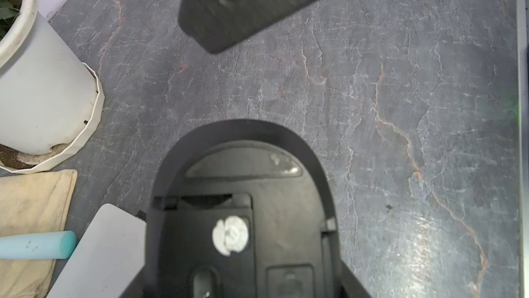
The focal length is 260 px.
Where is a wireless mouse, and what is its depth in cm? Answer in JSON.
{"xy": [241, 229], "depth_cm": 7.0}
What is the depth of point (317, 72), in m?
0.335
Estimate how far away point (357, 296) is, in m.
0.071
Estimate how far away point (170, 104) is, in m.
0.345
